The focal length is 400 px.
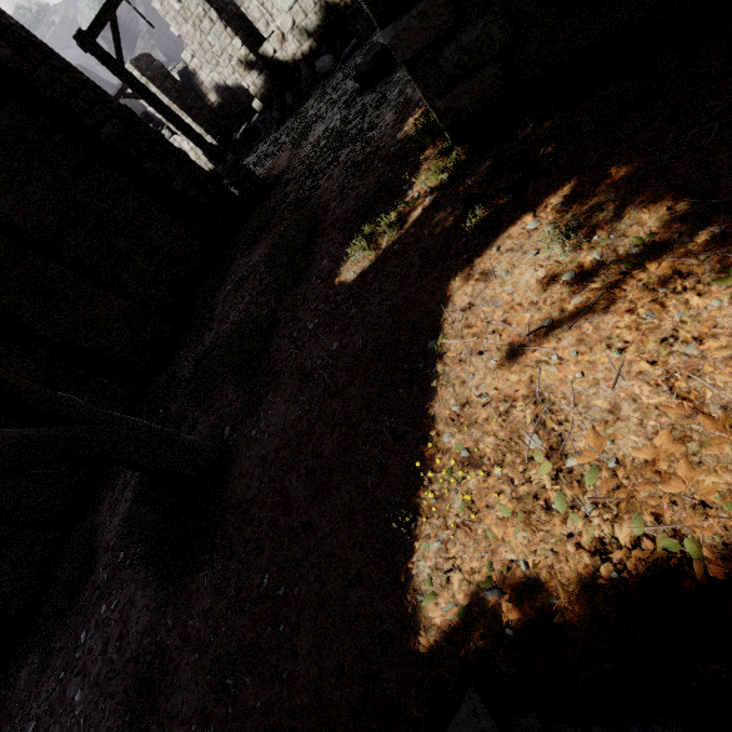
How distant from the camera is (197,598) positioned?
4056 mm

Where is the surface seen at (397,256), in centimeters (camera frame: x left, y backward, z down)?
(-37, -473, -130)

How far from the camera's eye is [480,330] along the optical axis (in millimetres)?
3310

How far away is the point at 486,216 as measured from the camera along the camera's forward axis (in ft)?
12.4

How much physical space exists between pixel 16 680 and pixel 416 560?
23.7ft

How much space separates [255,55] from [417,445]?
682 inches

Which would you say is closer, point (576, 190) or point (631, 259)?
point (631, 259)

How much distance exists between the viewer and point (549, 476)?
7.67 feet

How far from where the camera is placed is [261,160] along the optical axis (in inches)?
556

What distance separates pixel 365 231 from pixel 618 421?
404 centimetres

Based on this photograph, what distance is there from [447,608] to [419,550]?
0.39 m

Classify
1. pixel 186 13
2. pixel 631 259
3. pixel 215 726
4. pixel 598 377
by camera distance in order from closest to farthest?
pixel 598 377 < pixel 631 259 < pixel 215 726 < pixel 186 13

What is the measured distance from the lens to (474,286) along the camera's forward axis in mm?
3624

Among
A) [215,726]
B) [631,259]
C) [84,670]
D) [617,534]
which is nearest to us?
[617,534]

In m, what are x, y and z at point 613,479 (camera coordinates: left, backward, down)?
(-1.31, -2.12, 0.60)

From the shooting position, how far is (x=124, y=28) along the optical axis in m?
41.9

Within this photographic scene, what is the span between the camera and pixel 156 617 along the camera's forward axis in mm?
4370

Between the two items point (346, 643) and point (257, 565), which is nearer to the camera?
point (346, 643)

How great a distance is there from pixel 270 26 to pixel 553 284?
2271cm

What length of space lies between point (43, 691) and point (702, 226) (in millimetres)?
8622

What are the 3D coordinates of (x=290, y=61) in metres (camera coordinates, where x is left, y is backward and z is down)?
(2.86, -14.93, -11.43)

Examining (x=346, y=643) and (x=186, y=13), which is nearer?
(x=346, y=643)

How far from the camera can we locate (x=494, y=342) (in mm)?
3147
